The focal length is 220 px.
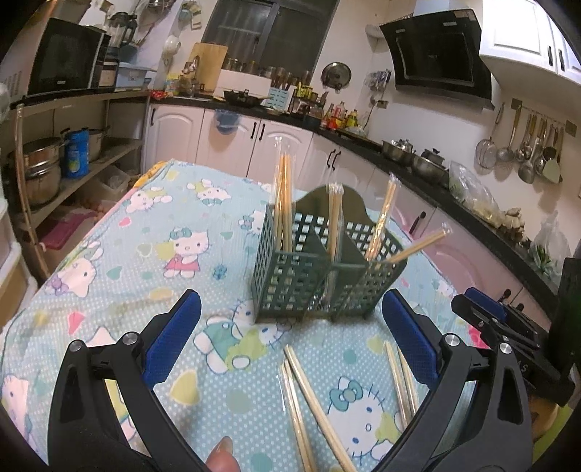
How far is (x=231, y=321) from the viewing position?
238 mm

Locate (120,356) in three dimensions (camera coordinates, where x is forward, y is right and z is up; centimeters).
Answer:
(5.1, -5.9, -4.3)

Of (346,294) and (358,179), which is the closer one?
(346,294)

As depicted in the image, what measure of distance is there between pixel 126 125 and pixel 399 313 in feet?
5.902

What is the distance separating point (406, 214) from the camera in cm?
73.6

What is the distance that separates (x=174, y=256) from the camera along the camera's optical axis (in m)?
0.294

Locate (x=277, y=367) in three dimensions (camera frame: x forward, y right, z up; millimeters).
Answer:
(205, -13, -143)

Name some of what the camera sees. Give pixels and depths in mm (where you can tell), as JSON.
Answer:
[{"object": "shelf", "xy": [92, 172]}, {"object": "blue cartoon-cat tablecloth", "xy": [153, 261], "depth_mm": 269}, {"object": "dark green slotted utensil caddy", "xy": [320, 276], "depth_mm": 234}]

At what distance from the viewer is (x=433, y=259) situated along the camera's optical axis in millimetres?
599

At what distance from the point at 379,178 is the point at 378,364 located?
2.680 ft

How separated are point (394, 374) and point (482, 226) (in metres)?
0.466

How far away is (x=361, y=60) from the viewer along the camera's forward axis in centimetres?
170.3

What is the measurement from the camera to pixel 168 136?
1.311 meters

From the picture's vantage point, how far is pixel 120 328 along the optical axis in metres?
0.171

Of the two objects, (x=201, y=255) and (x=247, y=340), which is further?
(x=201, y=255)

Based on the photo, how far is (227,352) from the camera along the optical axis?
203 millimetres

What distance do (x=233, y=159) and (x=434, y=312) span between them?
1548 millimetres

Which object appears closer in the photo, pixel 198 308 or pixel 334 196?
pixel 198 308
